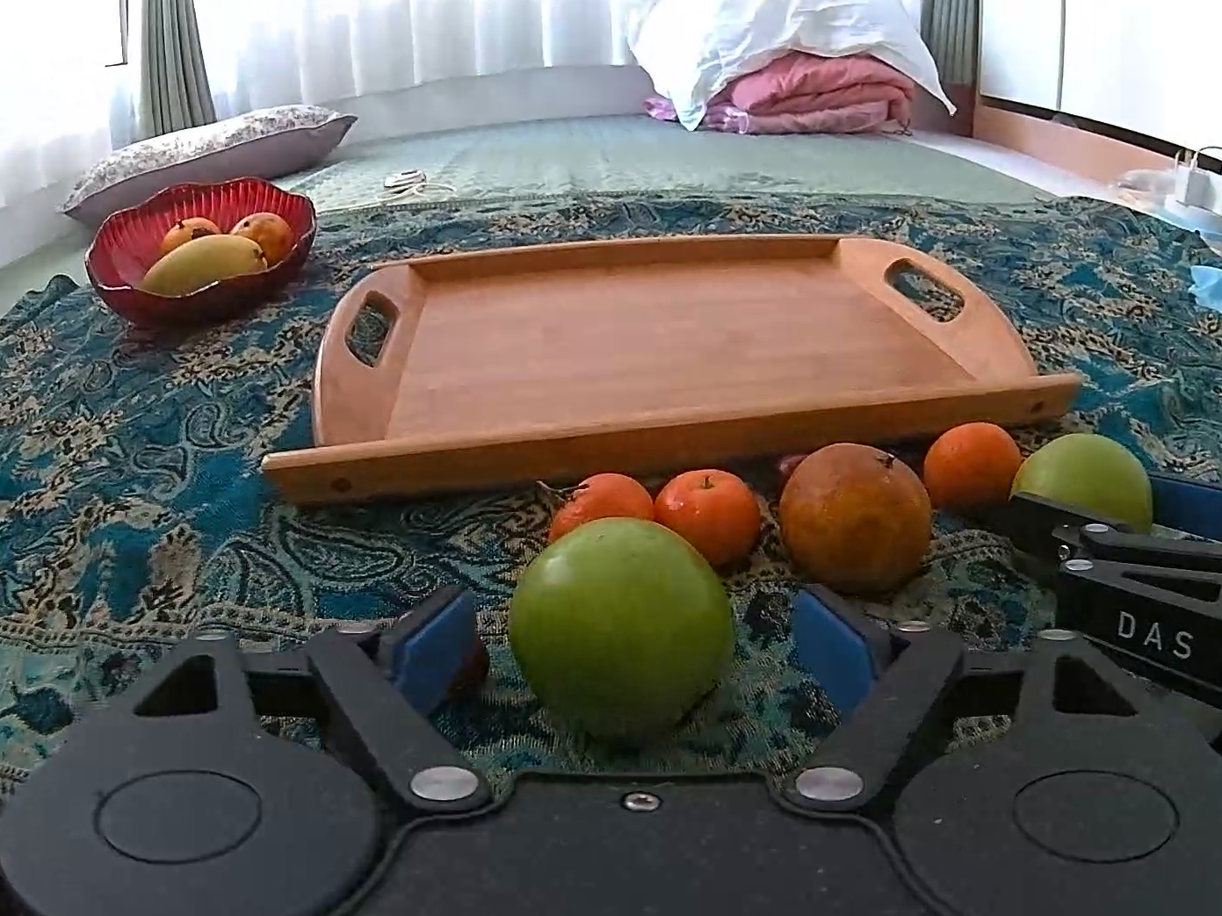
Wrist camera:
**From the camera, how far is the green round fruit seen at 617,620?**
Looks like 14.1 centimeters.

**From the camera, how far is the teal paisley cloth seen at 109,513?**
Looks like 22.1 centimeters.

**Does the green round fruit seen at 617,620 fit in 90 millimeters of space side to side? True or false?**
true

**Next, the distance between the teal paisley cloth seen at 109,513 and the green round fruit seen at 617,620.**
I get 24.7 centimeters.

